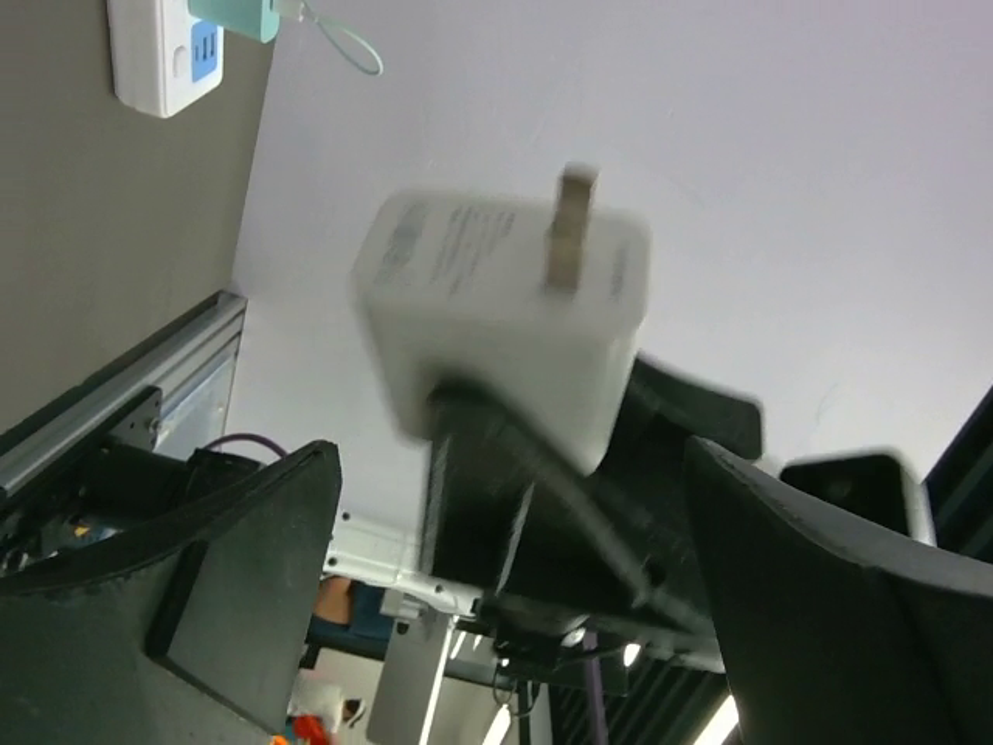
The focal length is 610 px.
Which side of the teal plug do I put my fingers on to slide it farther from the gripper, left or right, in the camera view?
right
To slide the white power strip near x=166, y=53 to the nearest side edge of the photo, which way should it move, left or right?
left
